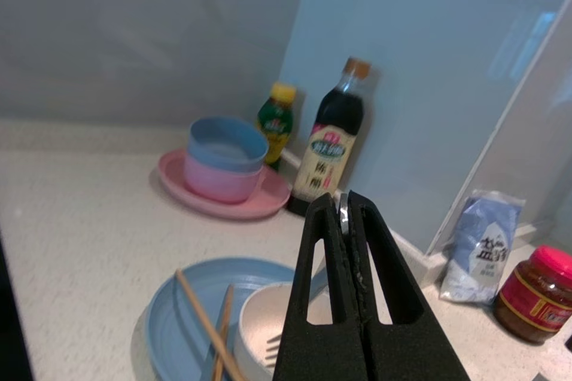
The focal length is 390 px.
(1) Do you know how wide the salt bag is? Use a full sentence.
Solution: The estimated width of the salt bag is 7.5 centimetres.
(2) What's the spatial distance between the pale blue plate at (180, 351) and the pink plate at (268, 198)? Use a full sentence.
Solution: As the crow flies, the pale blue plate at (180, 351) to the pink plate at (268, 198) is 33.5 centimetres.
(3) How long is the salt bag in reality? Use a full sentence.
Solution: From one end to the other, the salt bag is roughly 16.0 centimetres.
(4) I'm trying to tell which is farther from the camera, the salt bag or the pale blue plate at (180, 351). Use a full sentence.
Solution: Given the salt bag and the pale blue plate at (180, 351), the farther one from the lens is the salt bag.
